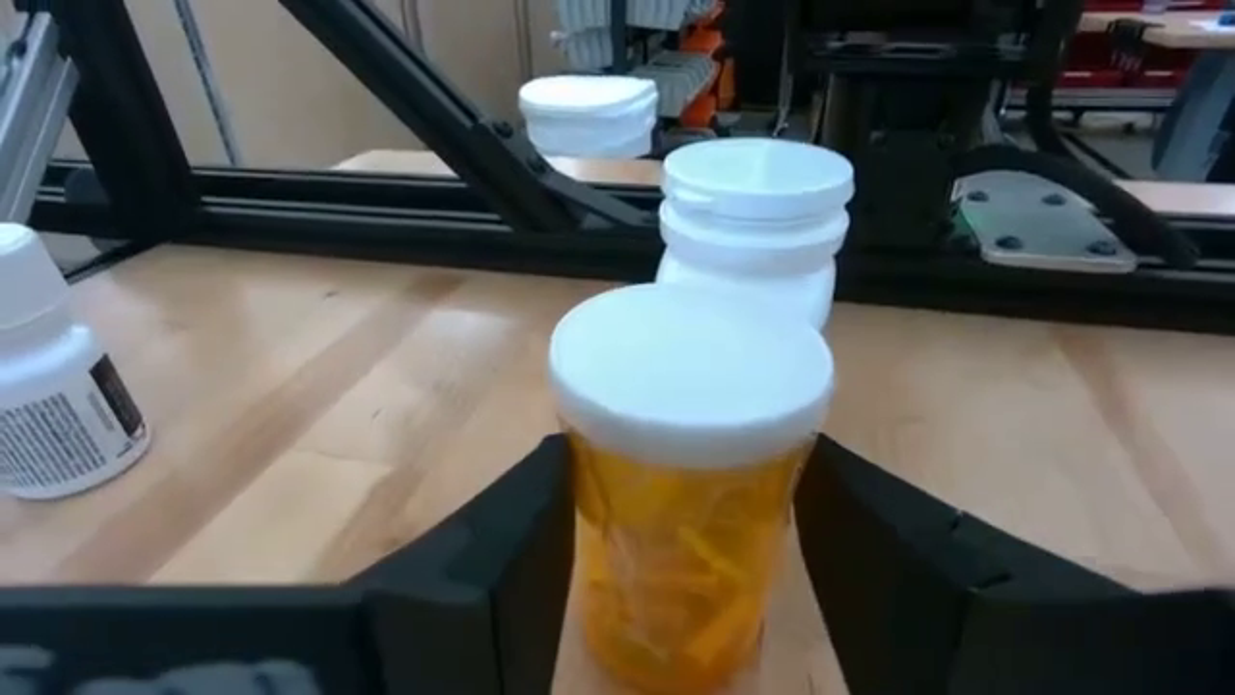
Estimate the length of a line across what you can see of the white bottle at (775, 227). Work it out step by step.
True size ≈ 3.6 cm
Endpoints: (663, 204), (842, 242)
Size in the image = √((842 − 663)² + (242 − 204)²) = 183 px
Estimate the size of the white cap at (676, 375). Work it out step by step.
True size ≈ 4.0 cm
Endpoints: (550, 364), (831, 390)
Size in the image = √((831 − 550)² + (390 − 364)²) = 282 px
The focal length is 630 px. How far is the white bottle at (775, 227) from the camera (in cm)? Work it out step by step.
Depth = focal length × true size / size in the image = 630 × 3.6 / 183 = 12.4 cm
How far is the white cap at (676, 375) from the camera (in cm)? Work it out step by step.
Depth = focal length × true size / size in the image = 630 × 4.0 / 282 = 8.9 cm
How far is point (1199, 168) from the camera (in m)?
2.02
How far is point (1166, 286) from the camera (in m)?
0.21
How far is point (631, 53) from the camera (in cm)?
218.0
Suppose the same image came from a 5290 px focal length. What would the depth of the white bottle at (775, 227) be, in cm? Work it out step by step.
Depth = focal length × true size / size in the image = 5290 × 3.6 / 183 = 104.1 cm
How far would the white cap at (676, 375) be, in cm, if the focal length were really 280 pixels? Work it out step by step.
Depth = focal length × true size / size in the image = 280 × 4.0 / 282 = 4.0 cm
